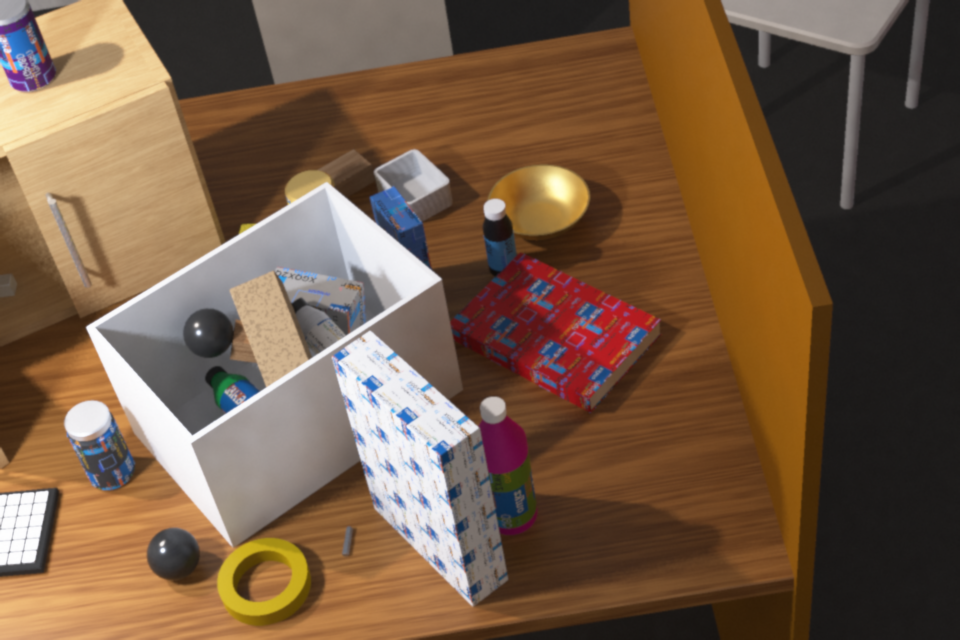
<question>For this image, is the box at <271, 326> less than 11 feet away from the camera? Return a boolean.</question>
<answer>true</answer>
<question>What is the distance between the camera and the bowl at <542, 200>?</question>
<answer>About 7.8 feet.</answer>
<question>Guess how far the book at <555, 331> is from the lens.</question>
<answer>7.1 feet or so.</answer>
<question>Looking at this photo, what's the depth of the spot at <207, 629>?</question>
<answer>Estimated at 6.4 feet.</answer>
